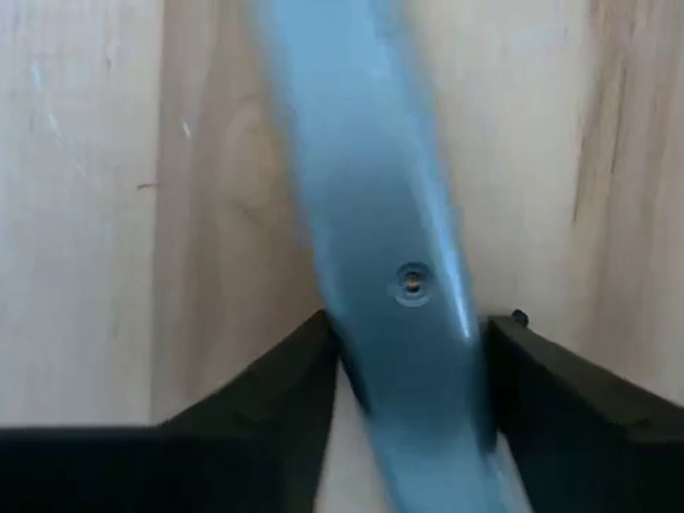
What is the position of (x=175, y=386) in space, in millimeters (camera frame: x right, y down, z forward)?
(-38, 30, 111)

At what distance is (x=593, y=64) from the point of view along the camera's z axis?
0.096 m

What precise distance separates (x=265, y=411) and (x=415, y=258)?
1.57 inches

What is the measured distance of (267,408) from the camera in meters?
0.063

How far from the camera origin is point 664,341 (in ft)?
0.339

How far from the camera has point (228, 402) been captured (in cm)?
6.5

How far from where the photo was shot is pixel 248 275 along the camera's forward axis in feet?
0.348

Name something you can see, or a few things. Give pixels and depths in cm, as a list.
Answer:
- small rivet (411, 282): 9.0 cm

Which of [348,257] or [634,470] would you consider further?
[348,257]

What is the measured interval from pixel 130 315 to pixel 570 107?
4.26 inches

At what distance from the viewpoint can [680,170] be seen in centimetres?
9.8

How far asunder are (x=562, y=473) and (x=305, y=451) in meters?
0.040

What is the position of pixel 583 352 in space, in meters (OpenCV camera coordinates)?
(0.056, 0.022, 0.105)

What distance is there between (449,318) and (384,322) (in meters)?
0.013

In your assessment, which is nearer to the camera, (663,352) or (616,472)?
(616,472)

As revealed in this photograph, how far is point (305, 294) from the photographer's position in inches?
4.17

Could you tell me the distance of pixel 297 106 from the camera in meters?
0.088
